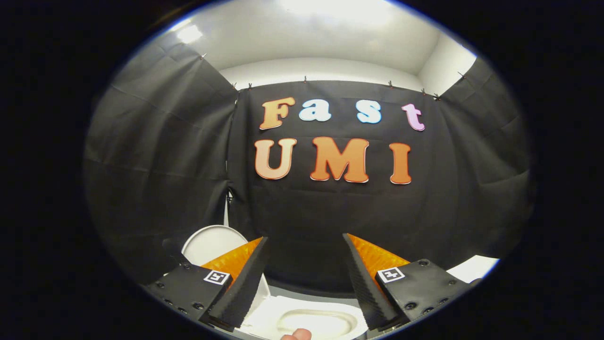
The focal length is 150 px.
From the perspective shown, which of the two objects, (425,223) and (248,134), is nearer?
(425,223)

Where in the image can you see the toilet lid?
(210, 243)

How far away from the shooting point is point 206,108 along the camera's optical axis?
853 millimetres

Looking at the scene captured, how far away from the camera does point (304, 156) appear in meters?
1.012

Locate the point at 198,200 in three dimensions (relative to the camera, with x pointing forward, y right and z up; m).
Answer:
(0.871, -0.764, -0.193)

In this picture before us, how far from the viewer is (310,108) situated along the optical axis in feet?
3.405

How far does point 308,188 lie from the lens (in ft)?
3.234

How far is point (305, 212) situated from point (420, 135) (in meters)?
1.019

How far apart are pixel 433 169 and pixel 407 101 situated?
2.085ft

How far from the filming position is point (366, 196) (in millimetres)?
894

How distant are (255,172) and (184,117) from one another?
714 millimetres

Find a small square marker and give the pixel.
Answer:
(217,276)

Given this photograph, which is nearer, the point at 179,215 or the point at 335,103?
the point at 179,215

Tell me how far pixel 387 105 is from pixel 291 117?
2.406ft

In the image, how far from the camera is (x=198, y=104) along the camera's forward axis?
76.6 cm

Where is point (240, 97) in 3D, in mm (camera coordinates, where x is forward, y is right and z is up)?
(1154, -626, 839)

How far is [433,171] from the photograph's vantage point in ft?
2.654

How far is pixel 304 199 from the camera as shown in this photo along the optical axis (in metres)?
0.987
